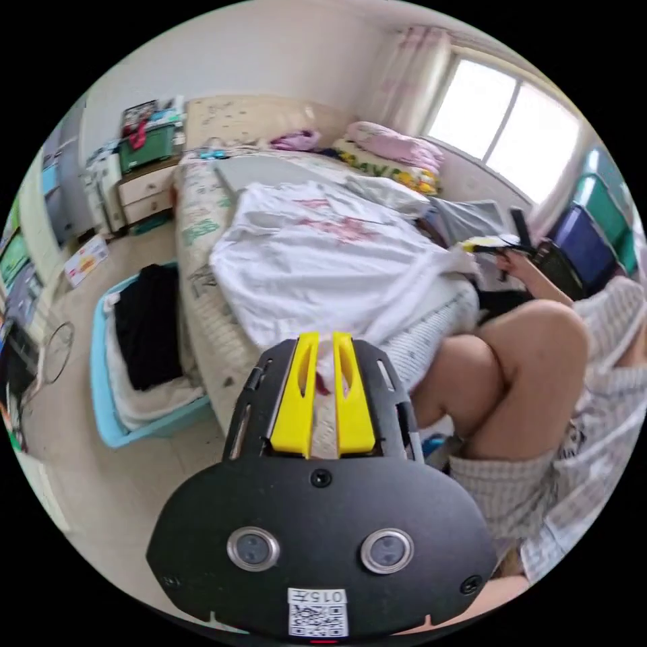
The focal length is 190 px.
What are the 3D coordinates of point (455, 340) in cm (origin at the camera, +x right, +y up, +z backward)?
(28.0, -2.5, -34.7)

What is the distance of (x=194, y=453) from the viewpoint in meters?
0.513

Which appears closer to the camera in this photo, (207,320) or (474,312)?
(207,320)

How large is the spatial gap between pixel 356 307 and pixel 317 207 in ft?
1.450

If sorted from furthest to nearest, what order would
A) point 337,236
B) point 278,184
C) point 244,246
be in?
point 278,184, point 337,236, point 244,246

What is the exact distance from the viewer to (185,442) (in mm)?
523

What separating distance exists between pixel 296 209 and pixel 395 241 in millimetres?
305

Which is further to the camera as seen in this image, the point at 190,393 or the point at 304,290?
the point at 190,393

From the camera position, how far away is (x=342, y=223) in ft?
1.556

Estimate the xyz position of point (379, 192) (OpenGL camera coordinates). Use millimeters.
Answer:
(247, 617, -706)

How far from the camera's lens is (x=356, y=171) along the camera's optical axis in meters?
1.280

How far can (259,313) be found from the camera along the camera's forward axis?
0.856 feet

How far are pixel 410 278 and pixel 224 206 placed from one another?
2.014 ft

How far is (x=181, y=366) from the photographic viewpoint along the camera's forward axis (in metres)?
0.443

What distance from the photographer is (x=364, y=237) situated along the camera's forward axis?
45.2 cm

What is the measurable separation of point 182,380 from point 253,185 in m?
0.745

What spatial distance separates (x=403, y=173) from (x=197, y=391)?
1.899 meters

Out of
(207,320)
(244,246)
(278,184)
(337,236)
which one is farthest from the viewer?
(278,184)

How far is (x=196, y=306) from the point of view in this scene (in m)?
0.283

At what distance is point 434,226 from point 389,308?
2.091 ft

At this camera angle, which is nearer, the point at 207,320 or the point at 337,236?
the point at 207,320

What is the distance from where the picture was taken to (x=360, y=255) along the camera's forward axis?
15.44 inches

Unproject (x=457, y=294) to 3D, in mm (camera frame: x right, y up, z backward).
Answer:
(354, 91, -426)
